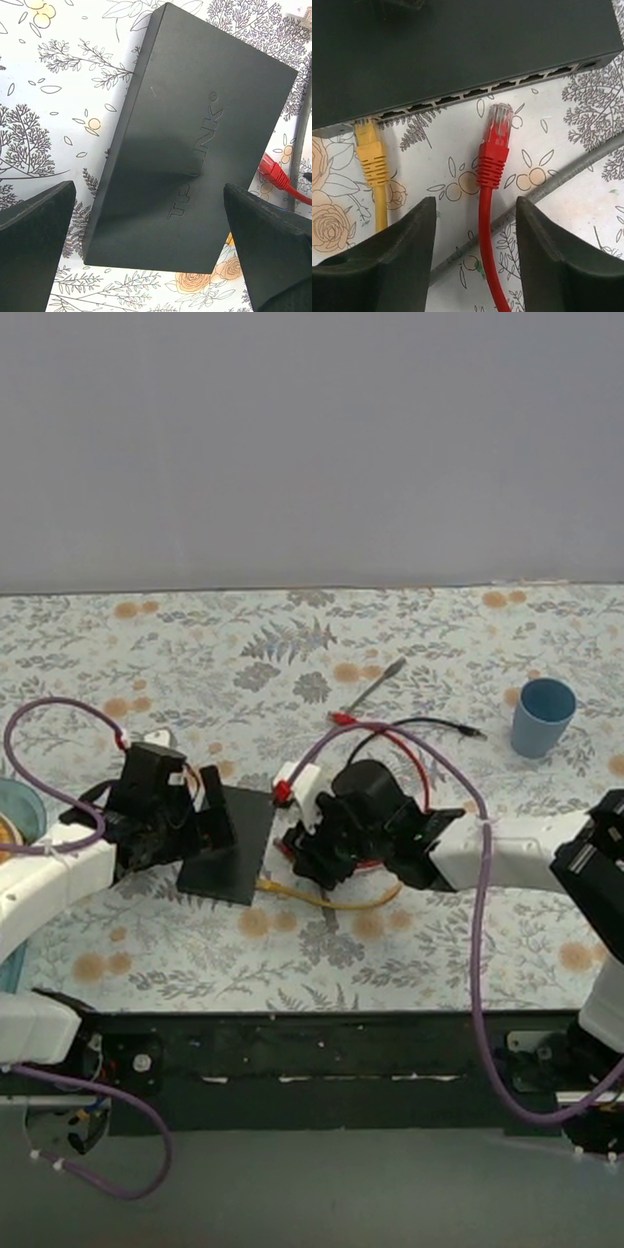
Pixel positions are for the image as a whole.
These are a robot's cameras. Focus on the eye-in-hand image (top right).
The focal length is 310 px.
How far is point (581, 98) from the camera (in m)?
0.167
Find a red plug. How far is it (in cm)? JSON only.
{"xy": [497, 139], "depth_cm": 15.6}
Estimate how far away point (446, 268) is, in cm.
16.5
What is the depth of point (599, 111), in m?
0.166
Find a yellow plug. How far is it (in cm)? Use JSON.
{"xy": [370, 147], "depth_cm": 15.1}
